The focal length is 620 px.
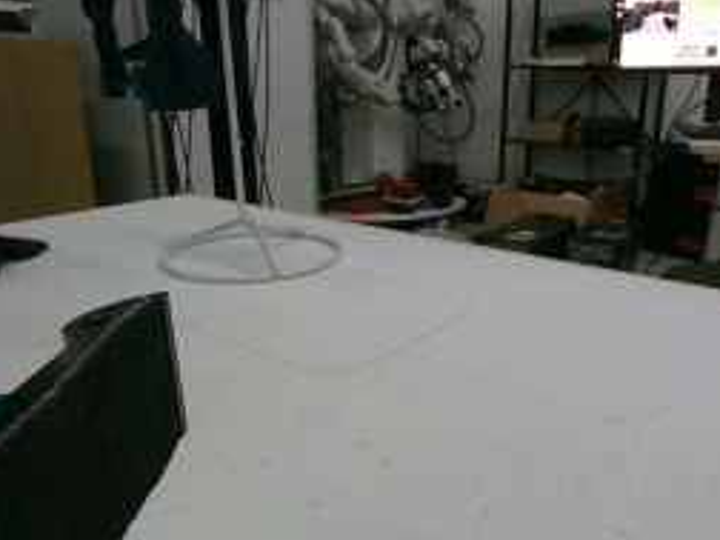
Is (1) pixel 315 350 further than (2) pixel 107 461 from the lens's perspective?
Yes

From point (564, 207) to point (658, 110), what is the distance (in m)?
0.883

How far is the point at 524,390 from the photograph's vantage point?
0.276m

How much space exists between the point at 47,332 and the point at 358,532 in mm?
242

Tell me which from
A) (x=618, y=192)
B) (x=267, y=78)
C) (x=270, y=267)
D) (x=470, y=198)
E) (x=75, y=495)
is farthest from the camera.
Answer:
(x=470, y=198)

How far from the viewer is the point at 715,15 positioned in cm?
146.8

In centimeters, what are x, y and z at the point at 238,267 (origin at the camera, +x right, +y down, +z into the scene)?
(-8.8, -0.2, 46.7)

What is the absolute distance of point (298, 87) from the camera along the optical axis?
227.1 centimetres

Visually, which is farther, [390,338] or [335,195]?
[335,195]

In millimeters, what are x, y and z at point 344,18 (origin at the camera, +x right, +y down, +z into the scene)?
(-67, -1156, 2905)

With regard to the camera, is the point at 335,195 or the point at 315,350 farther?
the point at 335,195

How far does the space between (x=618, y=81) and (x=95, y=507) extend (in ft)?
10.748

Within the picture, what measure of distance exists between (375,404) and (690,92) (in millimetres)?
3058

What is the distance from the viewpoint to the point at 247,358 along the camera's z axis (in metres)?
0.315

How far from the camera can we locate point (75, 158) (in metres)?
1.632

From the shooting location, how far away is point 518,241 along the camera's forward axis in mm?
1647

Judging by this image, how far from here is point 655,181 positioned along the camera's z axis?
2621mm

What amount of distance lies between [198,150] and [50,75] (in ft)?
1.407

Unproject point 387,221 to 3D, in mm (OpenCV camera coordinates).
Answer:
(132, -226, 2923)

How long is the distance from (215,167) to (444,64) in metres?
2.093

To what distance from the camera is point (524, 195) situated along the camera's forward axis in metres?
2.553

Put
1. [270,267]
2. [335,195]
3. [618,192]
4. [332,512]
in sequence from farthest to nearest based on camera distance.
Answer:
1. [335,195]
2. [618,192]
3. [270,267]
4. [332,512]

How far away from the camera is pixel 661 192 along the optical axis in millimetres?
2619
